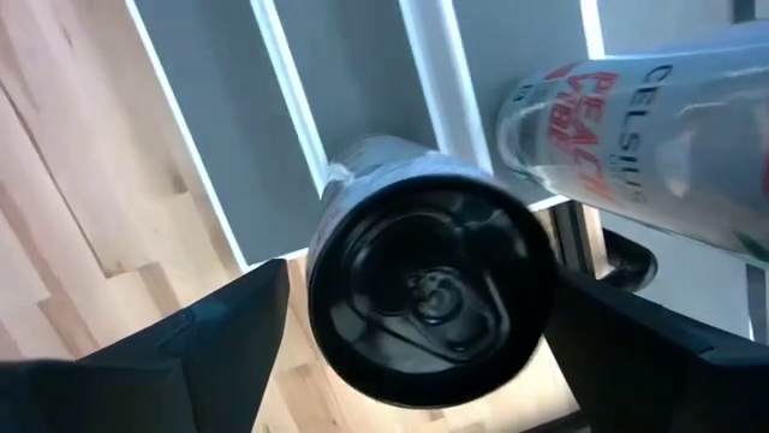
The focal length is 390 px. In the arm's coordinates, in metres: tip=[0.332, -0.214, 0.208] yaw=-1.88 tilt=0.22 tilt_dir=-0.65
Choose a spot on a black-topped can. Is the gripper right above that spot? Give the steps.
Black-topped can: at (431, 289)
Going straight down, the gripper lands at: (421, 281)
Offset right in the picture ~ 0.000 m
Offset up in the picture ~ 0.004 m
Picture right, in the arm's axes = (cos(yaw), sin(yaw)) = (cos(-1.88), sin(-1.88)) = (-0.304, -0.953)
Picture up, in the arm's axes = (-sin(yaw), cos(yaw)) = (0.953, -0.304)
Move = offset right * picture right + offset up * picture up = 0.000 * (-0.304, -0.953) + 0.004 * (0.953, -0.304) = (0.004, -0.001) m
Goal = tip + move = (0.332, -0.214) + (0.004, -0.001) = (0.336, -0.215) m
Distance to move = sqrt(0.004**2 + (-0.001)**2) = 0.004 m
Lined up (within 0.02 m)? 0.004 < 0.02, so yes
